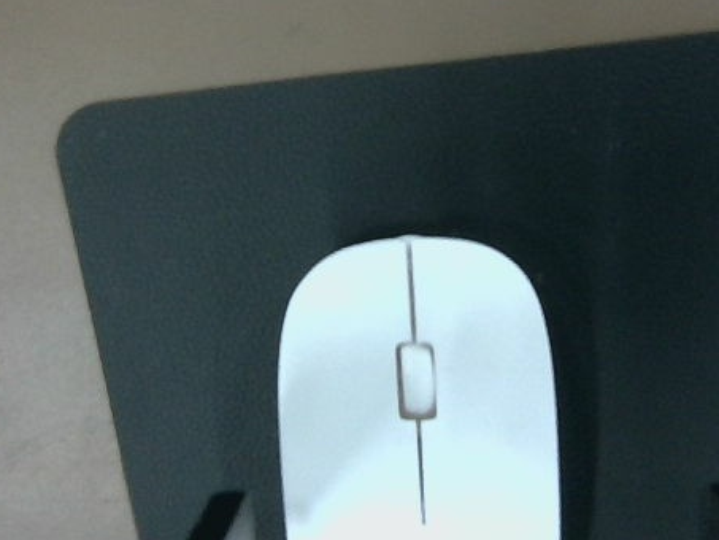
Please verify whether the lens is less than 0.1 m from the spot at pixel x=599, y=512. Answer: No.
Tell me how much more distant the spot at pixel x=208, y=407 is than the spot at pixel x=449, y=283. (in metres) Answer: Approximately 0.025 m.
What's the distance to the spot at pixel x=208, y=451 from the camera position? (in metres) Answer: About 0.189 m from the camera.
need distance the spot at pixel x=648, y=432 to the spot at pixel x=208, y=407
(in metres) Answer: Roughly 0.109 m.
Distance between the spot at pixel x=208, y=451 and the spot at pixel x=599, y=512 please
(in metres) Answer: My estimate is 0.100 m.
